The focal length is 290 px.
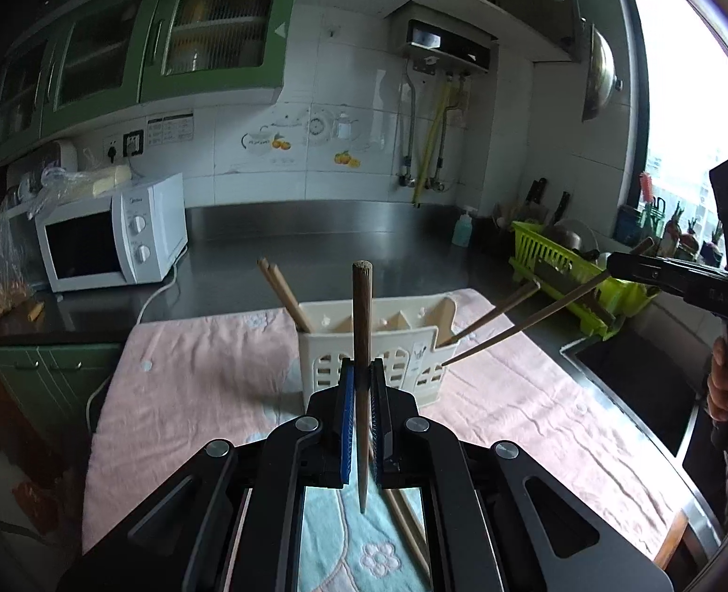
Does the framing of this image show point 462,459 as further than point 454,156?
No

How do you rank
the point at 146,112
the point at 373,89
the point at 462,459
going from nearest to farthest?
the point at 462,459, the point at 146,112, the point at 373,89

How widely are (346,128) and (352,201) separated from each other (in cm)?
27.9

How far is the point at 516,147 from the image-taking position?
974mm

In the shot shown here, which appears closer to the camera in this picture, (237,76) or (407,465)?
(407,465)

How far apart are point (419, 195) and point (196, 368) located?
102.0 cm

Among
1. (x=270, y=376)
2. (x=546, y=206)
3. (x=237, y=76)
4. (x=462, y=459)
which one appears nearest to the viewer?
(x=462, y=459)

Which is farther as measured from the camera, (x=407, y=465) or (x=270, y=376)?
(x=270, y=376)

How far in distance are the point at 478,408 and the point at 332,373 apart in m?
0.23

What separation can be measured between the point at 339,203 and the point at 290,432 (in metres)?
1.02

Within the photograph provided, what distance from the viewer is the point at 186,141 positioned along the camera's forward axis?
0.73 meters

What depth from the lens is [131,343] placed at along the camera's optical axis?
15.62 inches

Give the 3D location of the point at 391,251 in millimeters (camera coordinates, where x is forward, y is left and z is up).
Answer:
(944, -89, 148)

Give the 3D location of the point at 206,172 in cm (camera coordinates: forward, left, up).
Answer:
(81.3, 53.5, 41.8)

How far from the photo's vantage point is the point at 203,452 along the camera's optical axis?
62 mm

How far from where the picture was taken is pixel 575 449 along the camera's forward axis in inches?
11.67

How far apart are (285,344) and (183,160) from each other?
773 mm

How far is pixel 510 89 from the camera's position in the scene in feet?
2.73

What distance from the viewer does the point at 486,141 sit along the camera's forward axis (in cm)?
94.7

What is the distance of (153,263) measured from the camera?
57.1 cm

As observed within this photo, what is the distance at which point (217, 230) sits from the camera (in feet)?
2.97

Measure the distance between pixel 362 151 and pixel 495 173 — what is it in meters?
0.54

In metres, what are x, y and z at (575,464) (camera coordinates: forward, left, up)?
(0.274, -0.297, -0.238)
